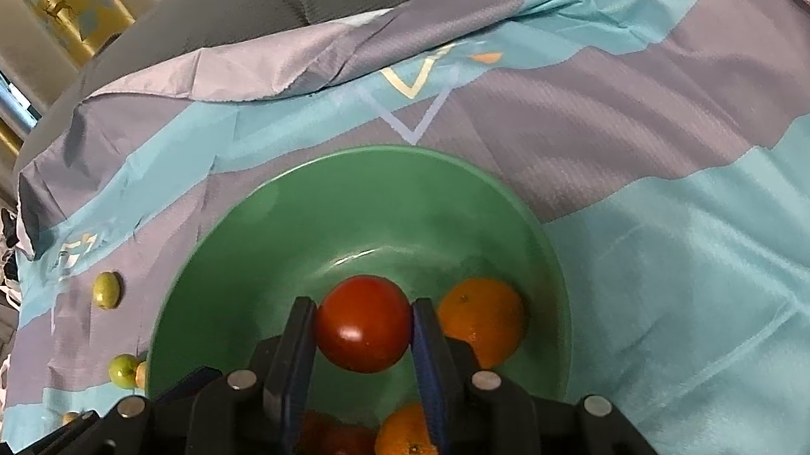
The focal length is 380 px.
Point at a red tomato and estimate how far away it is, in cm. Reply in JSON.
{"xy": [365, 316], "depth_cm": 10.7}
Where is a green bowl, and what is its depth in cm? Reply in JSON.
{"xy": [413, 216], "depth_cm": 21.6}
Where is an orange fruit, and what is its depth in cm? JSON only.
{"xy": [484, 313], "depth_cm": 15.8}
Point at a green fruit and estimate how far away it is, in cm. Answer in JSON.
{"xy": [124, 365], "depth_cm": 26.1}
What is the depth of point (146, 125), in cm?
52.7
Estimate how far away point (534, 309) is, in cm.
15.0
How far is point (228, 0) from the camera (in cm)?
46.8
